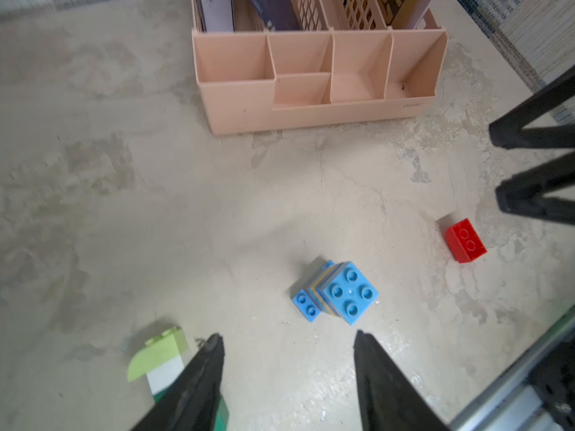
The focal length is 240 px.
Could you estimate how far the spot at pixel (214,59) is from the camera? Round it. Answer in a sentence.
The spot at pixel (214,59) has a depth from the camera of 27 cm.
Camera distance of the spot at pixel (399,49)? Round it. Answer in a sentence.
From the viewpoint of this photo, the spot at pixel (399,49) is 31 cm away.
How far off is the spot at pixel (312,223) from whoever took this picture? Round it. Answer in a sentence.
From the lens, the spot at pixel (312,223) is about 31 cm away.
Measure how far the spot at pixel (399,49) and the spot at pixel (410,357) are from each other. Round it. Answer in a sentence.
Measured in 3D, the distance from the spot at pixel (399,49) to the spot at pixel (410,357) is 37 cm.
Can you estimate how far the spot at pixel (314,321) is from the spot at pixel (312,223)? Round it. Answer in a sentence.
The direct distance between the spot at pixel (312,223) and the spot at pixel (314,321) works out to 11 cm.
